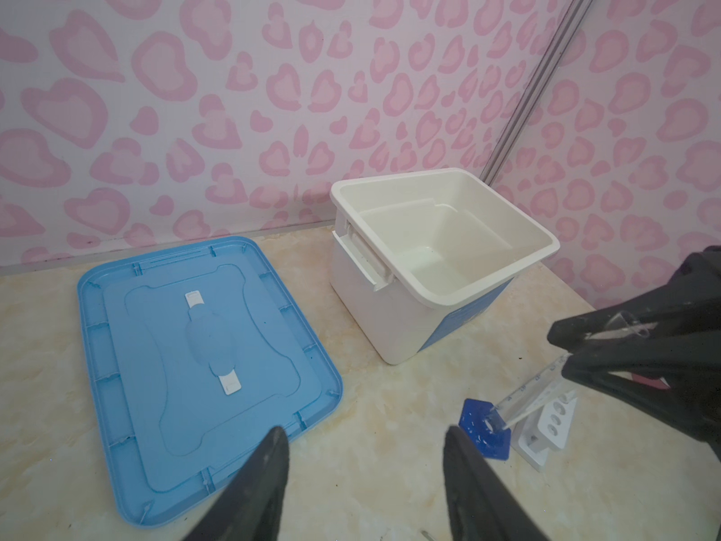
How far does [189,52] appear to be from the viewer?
0.389 m

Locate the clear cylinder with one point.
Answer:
(532, 388)

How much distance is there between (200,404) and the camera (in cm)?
35.0

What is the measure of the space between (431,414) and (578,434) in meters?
0.241

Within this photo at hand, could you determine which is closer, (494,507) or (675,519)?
(494,507)

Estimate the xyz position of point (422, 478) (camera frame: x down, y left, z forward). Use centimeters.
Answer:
(23.4, -7.4, 36.3)

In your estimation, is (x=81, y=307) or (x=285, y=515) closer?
(x=285, y=515)

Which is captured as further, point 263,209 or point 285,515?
point 263,209

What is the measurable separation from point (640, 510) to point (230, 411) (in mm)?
551

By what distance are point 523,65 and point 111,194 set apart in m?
0.864

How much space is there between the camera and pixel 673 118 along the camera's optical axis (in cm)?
58.6

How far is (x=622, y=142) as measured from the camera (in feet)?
2.143

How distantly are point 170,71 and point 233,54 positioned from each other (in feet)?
0.271

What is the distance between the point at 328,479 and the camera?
33.8cm

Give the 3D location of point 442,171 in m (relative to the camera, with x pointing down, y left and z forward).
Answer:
(-0.174, -0.155, 0.569)

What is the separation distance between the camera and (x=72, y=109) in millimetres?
366

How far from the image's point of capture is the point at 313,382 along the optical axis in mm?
404

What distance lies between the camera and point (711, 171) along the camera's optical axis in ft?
1.838
